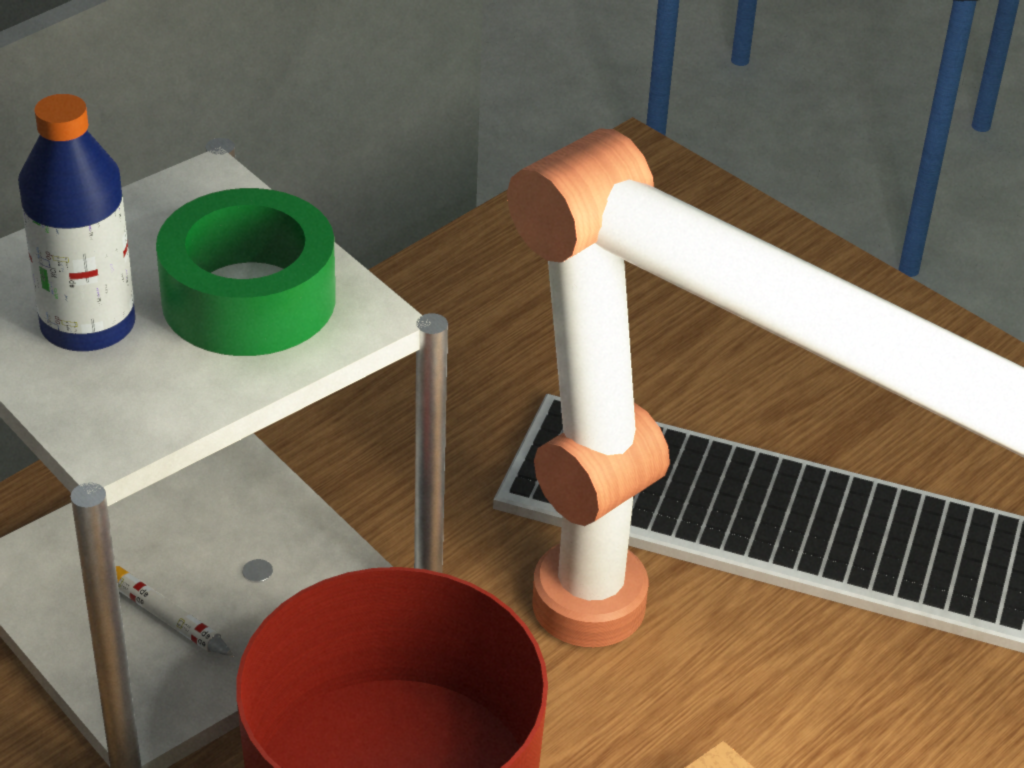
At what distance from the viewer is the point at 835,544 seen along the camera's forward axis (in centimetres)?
159.9

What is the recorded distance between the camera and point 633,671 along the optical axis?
1521mm

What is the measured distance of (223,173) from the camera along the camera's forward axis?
147.7 cm

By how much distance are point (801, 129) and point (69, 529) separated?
177.9 centimetres

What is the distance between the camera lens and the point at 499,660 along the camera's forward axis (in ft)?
4.733

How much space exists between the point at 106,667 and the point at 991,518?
0.695m

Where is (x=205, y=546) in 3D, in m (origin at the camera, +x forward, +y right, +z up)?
(1.574, -0.228, -0.121)

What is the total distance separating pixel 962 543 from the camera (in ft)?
5.278

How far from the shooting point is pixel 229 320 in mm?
1315

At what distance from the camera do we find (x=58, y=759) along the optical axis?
1.444 metres

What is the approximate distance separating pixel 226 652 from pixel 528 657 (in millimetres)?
229

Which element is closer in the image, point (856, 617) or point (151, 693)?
point (151, 693)

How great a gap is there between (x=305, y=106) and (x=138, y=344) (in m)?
0.724

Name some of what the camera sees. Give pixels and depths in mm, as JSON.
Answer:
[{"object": "keyboard", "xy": [813, 531], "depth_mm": 1608}, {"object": "coin", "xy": [257, 571], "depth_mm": 1555}]

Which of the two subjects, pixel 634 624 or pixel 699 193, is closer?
pixel 634 624

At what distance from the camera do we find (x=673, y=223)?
131.2cm

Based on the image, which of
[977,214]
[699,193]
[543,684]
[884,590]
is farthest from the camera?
[977,214]

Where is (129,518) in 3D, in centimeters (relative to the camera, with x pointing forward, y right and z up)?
(159.3, -28.8, -10.1)
